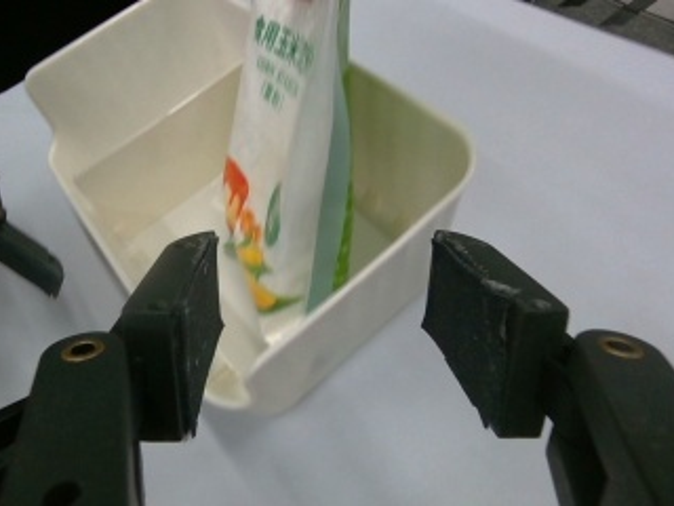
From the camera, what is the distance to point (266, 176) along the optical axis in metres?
0.190

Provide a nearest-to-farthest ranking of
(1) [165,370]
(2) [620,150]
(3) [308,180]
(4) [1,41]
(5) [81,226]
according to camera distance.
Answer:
(1) [165,370], (3) [308,180], (2) [620,150], (5) [81,226], (4) [1,41]

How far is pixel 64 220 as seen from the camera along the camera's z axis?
1.025ft

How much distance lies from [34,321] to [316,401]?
188 mm

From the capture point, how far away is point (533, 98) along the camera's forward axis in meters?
0.308

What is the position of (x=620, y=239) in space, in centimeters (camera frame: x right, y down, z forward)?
(14.5, -0.7, 24.8)

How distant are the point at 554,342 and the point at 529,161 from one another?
0.233 m

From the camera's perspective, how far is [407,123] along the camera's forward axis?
0.663 ft

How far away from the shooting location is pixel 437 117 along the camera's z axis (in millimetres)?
185

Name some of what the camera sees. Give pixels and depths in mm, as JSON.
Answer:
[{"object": "tray", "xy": [137, 95], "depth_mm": 297}, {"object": "pouch", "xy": [295, 135], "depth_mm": 166}]

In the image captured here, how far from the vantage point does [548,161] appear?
28.0 cm

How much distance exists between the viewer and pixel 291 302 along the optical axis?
7.32 inches

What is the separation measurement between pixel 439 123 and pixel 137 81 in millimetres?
211

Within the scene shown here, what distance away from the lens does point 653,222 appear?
25.1cm

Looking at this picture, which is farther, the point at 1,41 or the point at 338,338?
the point at 1,41

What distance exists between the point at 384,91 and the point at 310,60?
5.1 centimetres

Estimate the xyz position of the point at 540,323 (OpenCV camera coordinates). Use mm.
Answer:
(31, 11, 73)

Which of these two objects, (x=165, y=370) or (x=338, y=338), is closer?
(x=165, y=370)
